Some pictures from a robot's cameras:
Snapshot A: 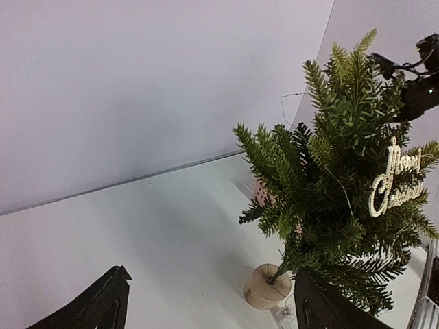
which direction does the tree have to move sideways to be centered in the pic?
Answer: left
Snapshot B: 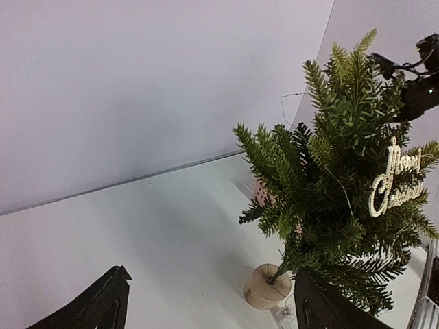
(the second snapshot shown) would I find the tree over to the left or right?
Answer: right
